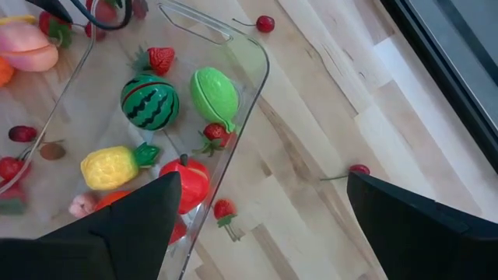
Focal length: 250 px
Rotating the image by a half turn, which half holds the striped green melon, left or right?
Right.
If the photo were cut along a vertical line running between the yellow pineapple and the cherry seen at (264,24), which piece would hold the yellow pineapple, the right or left one?
Left.
If you cut the photo vertically between the yellow pineapple and the green fruit seen at (214,93), would the green fruit seen at (214,93) be on the right-hand piece?
Yes.
If the photo is cropped starting at the upper edge, would the yellow pineapple be removed before the cherry seen at (264,24)?
No.
Copying the photo's arrangement of the red tomato seen at (187,183) and the cherry seen at (264,24) onto a shelf, which side would the cherry seen at (264,24) occupy, right or left?
Right.
In OpenGL-style texture coordinates with v = 0 at the bottom of the image, which has the smaller v, the red tomato seen at (187,183) or the striped green melon?
The red tomato.
